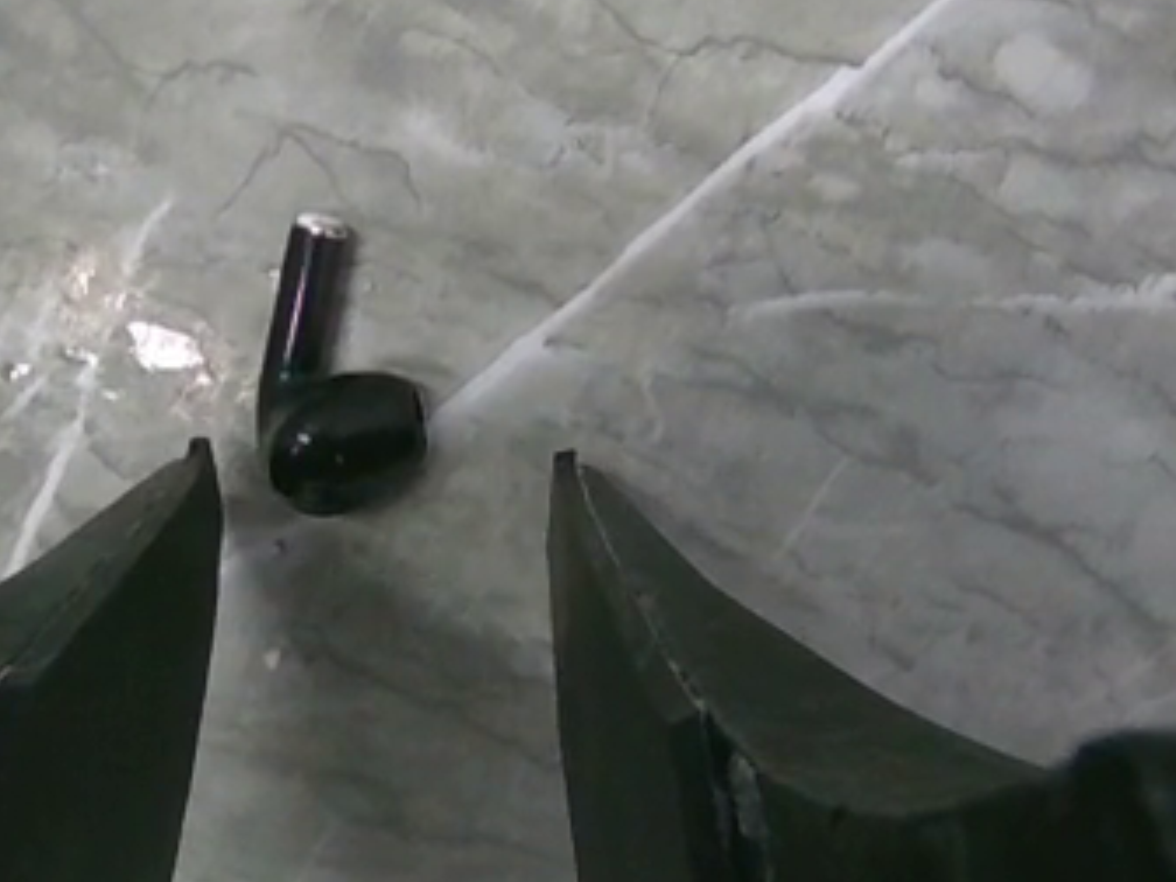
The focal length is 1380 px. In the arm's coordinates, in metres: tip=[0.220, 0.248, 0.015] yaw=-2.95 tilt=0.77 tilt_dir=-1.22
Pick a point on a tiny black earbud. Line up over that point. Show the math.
Tiny black earbud: at (344, 439)
Spot straight below the gripper: (380, 497)
Offset right in the image ≈ -0.003 m
Offset up in the image ≈ 0.007 m
Image right, in the arm's axes = (cos(yaw), sin(yaw)) = (cos(-2.95), sin(-2.95)) = (-0.982, -0.190)
Image up, in the arm's axes = (-sin(yaw), cos(yaw)) = (0.190, -0.982)
Move = offset right · image right + offset up · image up = -0.003 · (-0.982, -0.190) + 0.007 · (0.190, -0.982) = (0.004, -0.006) m
Goal = tip + move = (0.220, 0.248) + (0.004, -0.006) = (0.224, 0.242) m
Distance to move = √(0.004² + (-0.006)²) = 0.007 m
Lined up before the move (within 0.02 m)? 0.007 < 0.02, so yes
